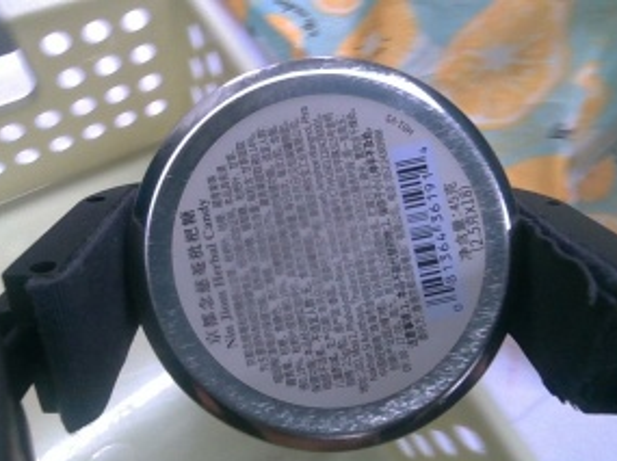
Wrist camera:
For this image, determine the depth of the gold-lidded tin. roughly 8.8 cm
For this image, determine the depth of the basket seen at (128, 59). roughly 18.7 cm
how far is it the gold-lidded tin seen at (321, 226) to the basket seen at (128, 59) roughly 14.1 cm
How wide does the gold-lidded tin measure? roughly 7.1 cm
